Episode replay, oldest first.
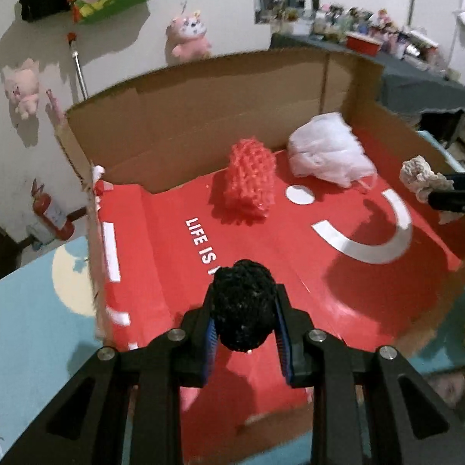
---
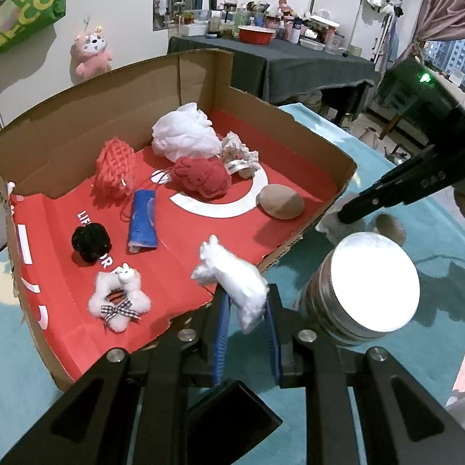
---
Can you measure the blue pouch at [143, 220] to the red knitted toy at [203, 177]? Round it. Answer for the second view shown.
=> 8 centimeters or so.
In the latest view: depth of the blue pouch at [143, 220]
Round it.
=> Around 23 centimeters.
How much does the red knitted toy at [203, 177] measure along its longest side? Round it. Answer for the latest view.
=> It comes to about 7 centimeters.
